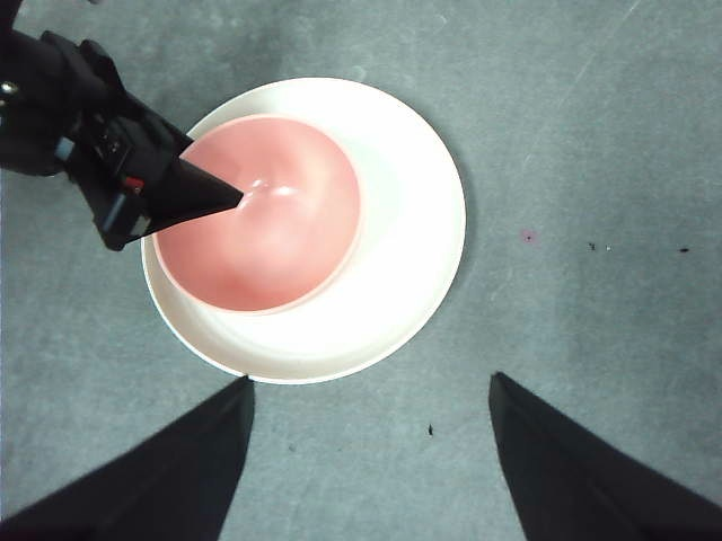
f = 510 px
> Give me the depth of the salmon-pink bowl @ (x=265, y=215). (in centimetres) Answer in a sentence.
The salmon-pink bowl @ (x=265, y=215) sits 34.4 cm from the camera.
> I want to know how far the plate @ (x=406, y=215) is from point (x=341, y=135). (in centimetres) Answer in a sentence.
A straight line from the plate @ (x=406, y=215) to point (x=341, y=135) would be 7.7 cm long.
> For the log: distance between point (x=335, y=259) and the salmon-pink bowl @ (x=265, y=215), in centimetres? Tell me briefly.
Straight-line distance, point (x=335, y=259) to the salmon-pink bowl @ (x=265, y=215): 6.6 cm.
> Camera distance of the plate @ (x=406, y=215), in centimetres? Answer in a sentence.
The camera depth at the plate @ (x=406, y=215) is 32.8 cm.
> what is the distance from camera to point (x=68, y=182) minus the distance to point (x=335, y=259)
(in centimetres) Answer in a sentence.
Relative to the camera, point (x=68, y=182) is deeper than point (x=335, y=259) by 5.5 cm.
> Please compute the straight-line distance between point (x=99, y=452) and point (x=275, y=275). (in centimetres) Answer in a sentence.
A straight line from point (x=99, y=452) to point (x=275, y=275) would be 14.9 cm long.
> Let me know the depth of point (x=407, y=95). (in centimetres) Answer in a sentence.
The estimated depth of point (x=407, y=95) from the camera is 36.5 cm.
